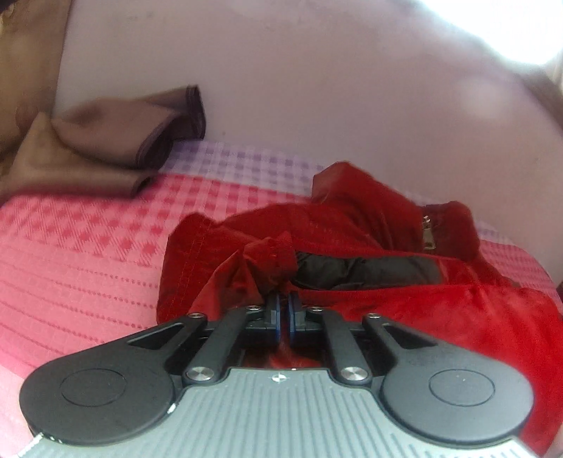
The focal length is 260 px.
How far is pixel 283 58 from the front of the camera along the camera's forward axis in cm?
33.5

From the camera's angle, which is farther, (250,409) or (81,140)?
(81,140)

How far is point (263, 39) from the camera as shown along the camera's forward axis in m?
0.316

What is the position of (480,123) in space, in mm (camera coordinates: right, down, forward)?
(364, -204, 347)

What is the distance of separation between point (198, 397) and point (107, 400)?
2.4 centimetres

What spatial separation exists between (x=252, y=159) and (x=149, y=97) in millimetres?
202

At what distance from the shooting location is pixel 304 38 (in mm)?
312

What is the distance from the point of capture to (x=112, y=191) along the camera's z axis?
0.865 feet

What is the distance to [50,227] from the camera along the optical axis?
0.688 ft

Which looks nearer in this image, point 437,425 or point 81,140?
point 437,425

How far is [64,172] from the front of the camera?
243mm

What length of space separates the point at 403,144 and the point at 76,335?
19.48 inches

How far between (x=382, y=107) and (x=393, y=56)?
0.297ft

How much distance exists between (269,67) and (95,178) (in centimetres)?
28.8

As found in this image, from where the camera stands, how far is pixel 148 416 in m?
0.045

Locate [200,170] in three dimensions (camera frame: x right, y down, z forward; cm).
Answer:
(-11.0, -9.2, 35.9)

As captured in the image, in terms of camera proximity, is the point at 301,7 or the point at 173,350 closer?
the point at 173,350

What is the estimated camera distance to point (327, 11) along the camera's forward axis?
281 mm

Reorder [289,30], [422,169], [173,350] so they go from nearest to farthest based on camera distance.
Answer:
[173,350], [289,30], [422,169]

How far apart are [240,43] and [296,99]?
12.7 centimetres

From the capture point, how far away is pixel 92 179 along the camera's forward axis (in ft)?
0.825

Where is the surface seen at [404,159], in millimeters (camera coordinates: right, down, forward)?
(217, -133, 414)

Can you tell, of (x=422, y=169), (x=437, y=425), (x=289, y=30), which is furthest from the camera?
(x=422, y=169)
